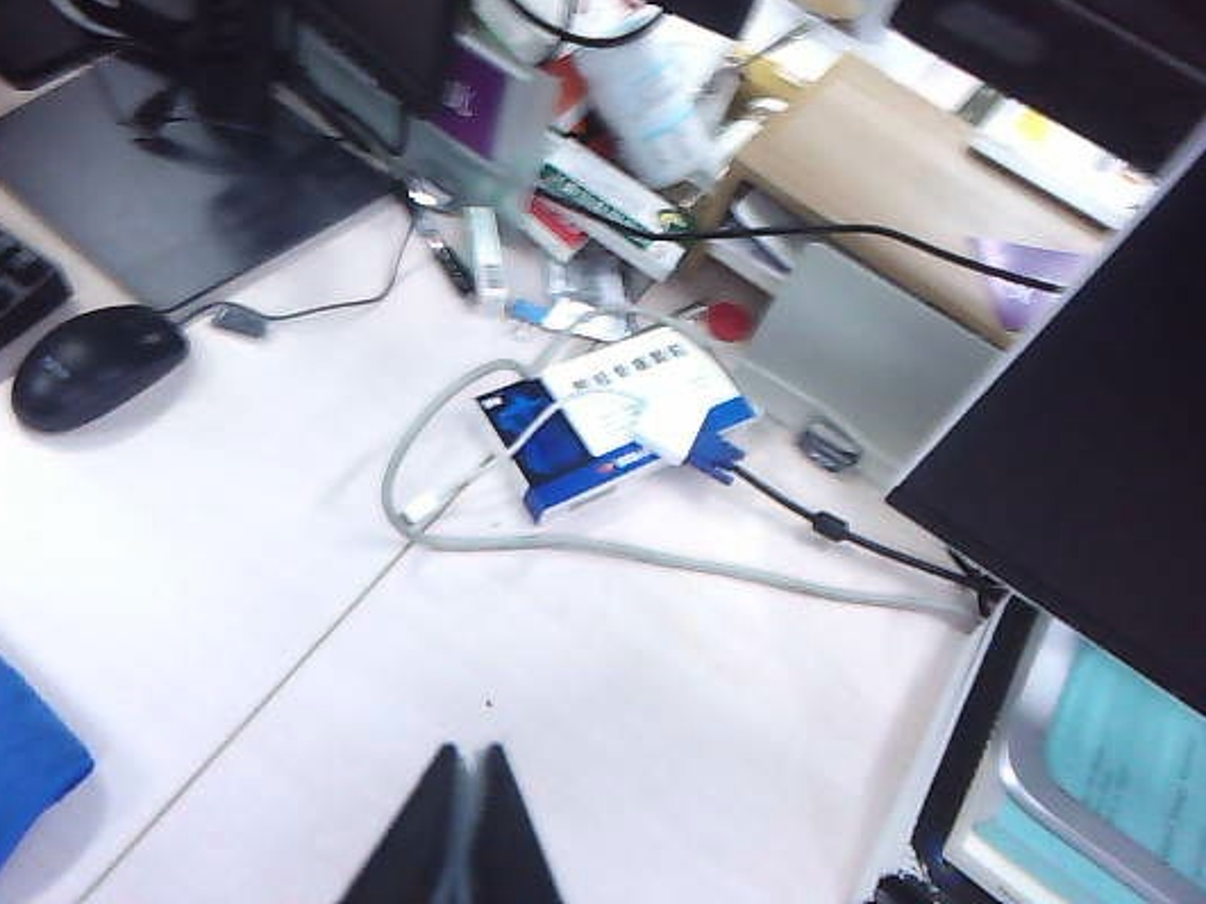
Q: Estimate the distance between the camera and the black mouse. Answer in a sentence.
A: The camera sees the black mouse at a depth of 65.1 centimetres.
Q: check: width of the black mouse < 3 centimetres? (Y/N)
A: N
